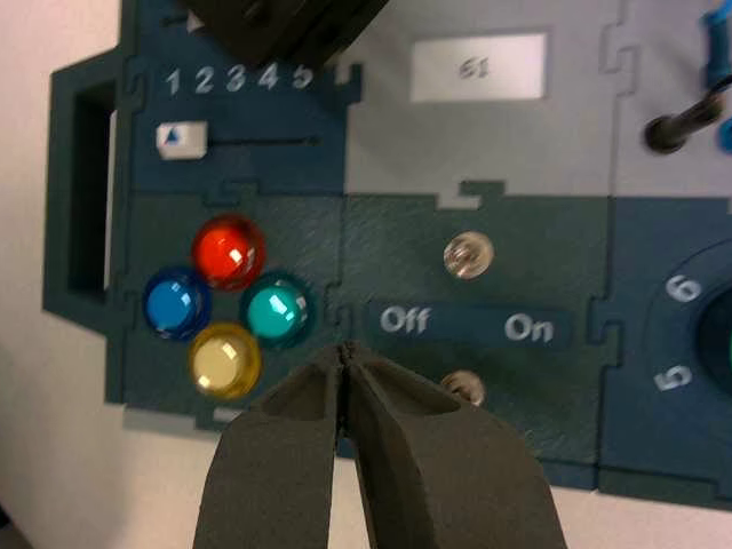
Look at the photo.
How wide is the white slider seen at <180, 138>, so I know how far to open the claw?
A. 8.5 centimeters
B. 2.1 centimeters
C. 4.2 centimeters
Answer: B.
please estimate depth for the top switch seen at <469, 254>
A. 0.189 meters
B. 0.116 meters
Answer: A.
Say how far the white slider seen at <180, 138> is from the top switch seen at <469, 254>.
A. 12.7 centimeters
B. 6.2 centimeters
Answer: A.
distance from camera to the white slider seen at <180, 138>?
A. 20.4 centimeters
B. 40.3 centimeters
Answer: A.
